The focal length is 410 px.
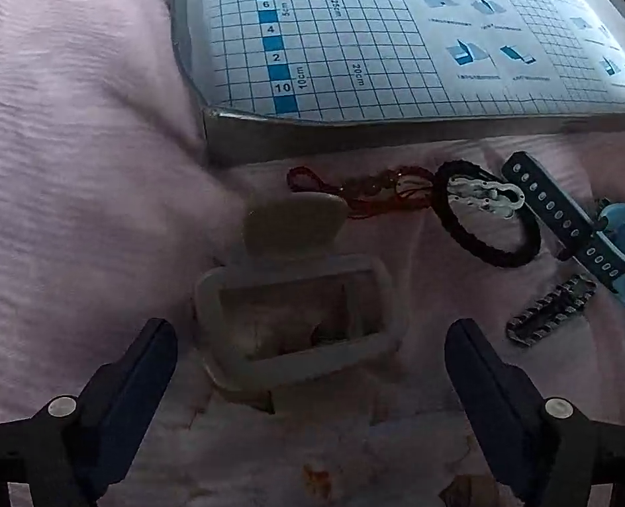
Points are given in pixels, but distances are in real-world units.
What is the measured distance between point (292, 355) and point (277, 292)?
0.072ft

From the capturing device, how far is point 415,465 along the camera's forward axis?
102 mm

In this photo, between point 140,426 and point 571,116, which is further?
point 571,116

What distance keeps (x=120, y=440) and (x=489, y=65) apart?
0.24 metres

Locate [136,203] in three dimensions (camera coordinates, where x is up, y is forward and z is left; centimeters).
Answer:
(1.7, 13.3, 6.2)

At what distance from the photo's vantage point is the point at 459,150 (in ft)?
0.56

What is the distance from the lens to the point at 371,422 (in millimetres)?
108

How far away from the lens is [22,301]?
0.10 m

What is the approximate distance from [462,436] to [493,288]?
6.1cm

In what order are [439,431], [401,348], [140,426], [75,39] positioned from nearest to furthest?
[140,426] < [439,431] < [401,348] < [75,39]

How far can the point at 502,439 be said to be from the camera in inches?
2.90

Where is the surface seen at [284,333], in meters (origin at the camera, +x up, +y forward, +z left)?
(-0.027, 0.134, 0.009)

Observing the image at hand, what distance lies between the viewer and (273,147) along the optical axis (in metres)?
0.14

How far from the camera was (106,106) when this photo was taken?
0.14 m

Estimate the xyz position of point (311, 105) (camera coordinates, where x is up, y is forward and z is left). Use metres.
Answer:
(0.067, 0.175, 0.000)

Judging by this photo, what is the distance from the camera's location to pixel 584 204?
0.17m

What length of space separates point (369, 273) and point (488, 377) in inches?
2.15

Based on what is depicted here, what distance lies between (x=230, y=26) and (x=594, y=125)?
206mm

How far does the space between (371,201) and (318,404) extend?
8.4cm

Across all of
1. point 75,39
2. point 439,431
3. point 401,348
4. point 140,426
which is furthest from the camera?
point 75,39

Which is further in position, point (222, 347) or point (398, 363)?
point (398, 363)

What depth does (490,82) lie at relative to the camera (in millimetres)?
196
